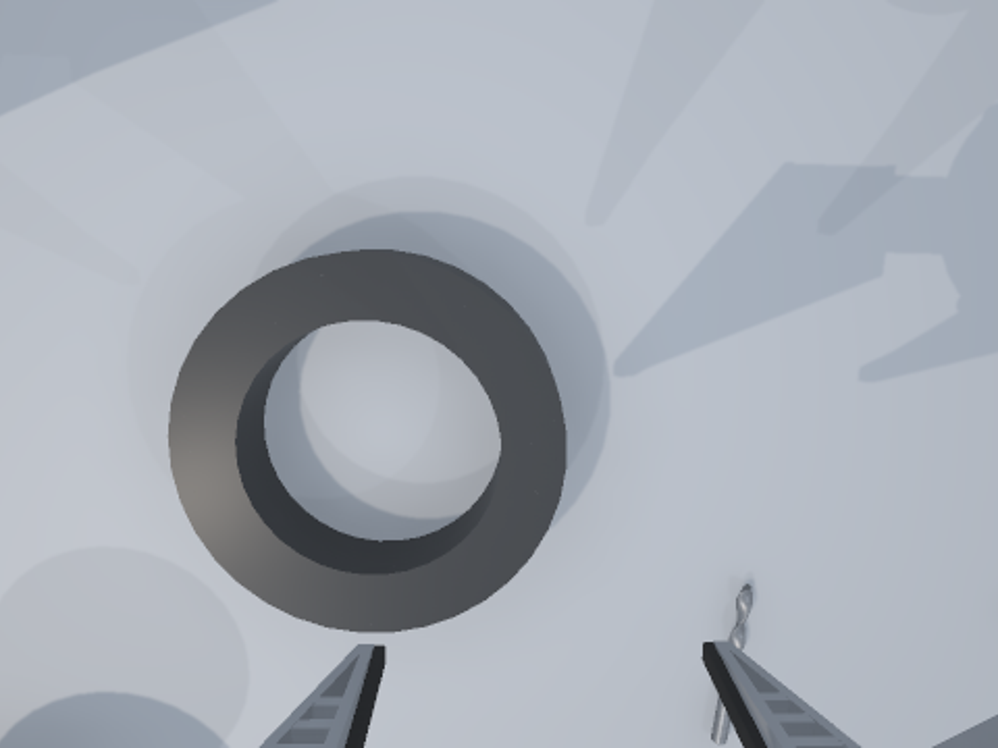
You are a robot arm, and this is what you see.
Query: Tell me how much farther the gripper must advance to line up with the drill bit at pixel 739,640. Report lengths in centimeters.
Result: Roughly 8.8 centimeters.
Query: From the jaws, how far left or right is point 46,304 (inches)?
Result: 5.8 inches left.
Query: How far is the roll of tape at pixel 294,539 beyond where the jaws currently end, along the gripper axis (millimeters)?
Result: Roughly 77 millimeters.
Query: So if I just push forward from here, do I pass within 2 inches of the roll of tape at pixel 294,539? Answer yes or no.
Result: No.
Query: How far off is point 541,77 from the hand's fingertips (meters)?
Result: Roughly 0.157 meters.
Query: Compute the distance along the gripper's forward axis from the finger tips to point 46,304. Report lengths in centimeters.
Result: Roughly 9.9 centimeters.
